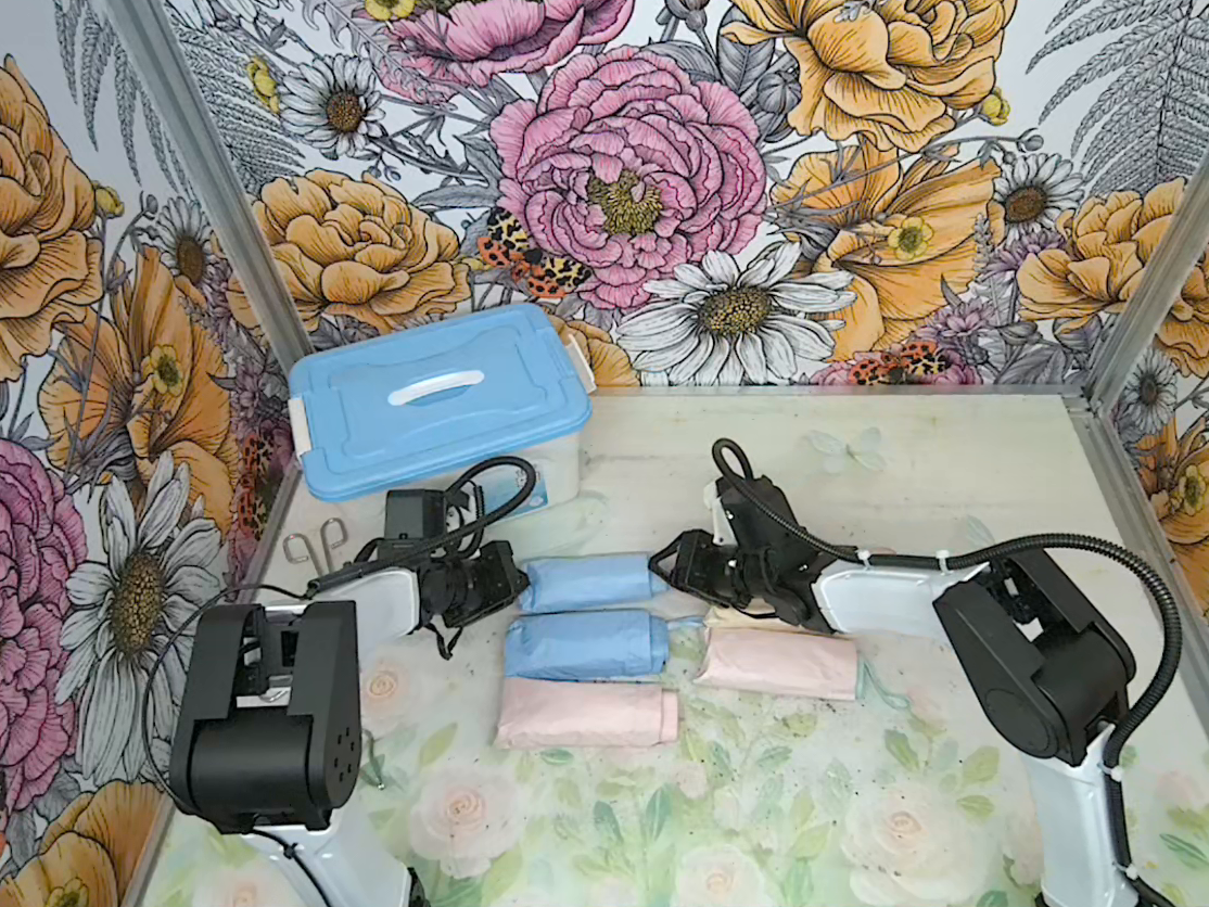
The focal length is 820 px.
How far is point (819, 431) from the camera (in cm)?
119.4
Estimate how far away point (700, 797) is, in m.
0.865
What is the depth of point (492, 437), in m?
0.948
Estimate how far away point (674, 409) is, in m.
1.233
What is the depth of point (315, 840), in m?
0.525
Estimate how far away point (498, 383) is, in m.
1.006
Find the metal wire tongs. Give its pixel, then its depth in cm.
(331, 519), 107.9 cm
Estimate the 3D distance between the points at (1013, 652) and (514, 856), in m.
0.544
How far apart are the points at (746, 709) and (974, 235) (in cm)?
67.3
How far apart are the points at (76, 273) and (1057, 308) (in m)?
1.176
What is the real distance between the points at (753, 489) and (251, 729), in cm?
48.9
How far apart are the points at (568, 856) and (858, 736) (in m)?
0.332
